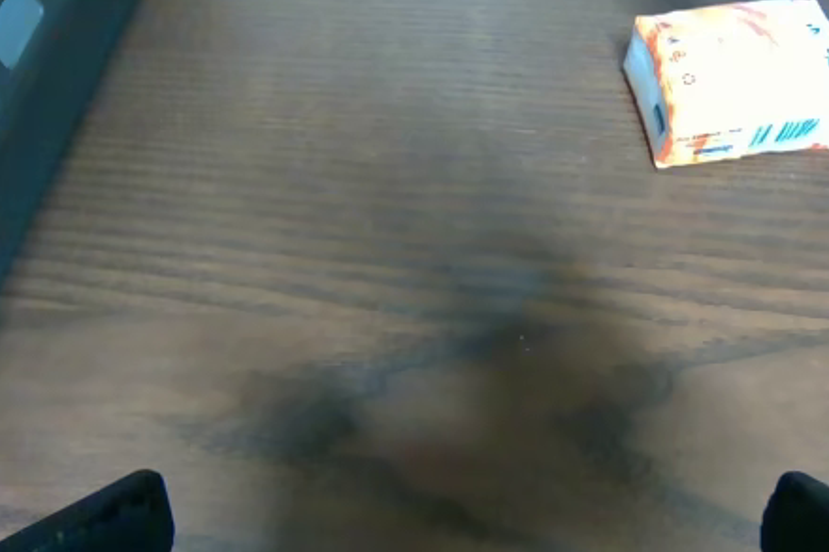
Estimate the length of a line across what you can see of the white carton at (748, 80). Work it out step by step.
Real size: about 5.4 cm
Edges: (740, 4), (757, 150)
Size in pixels = sqrt((757 - 740)^2 + (150 - 4)^2) = 147 px
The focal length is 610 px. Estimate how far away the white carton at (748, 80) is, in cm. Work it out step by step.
Distance = focal length * real size / size in pixels = 610 * 5.4 / 147 = 22.4 cm
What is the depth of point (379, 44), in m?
0.25
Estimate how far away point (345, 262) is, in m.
0.21
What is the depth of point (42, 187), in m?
0.22
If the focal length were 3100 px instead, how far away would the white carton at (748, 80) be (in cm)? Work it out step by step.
Distance = focal length * real size / size in pixels = 3100 * 5.4 / 147 = 113.9 cm
